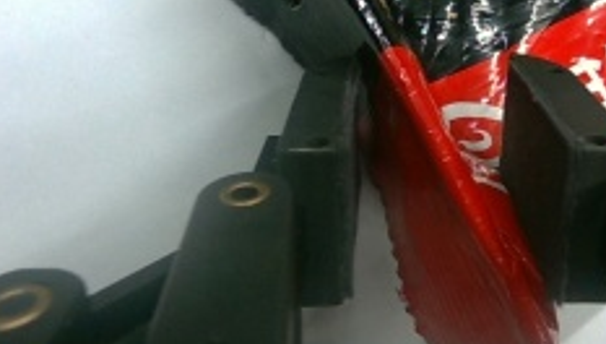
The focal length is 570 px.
[request] Give me the depth of the spot at pixel (583, 58).
[reply] around 10.6cm
[request] Please report the distance between the lens and the spot at pixel (448, 201).
[reply] around 8.0cm
[request] Does the camera see the spot at pixel (6, 199) from a shorter distance than the spot at pixel (578, 191)?
[reply] no
[request] Less than 20cm between the lens and the spot at pixel (1, 35)?
[reply] yes
[request] Is the spot at pixel (485, 121) less than 23cm away from where the picture was taken?
[reply] yes
[request] Where along the depth axis is the spot at pixel (461, 43), counting from the camera?
[reply] around 10.5cm
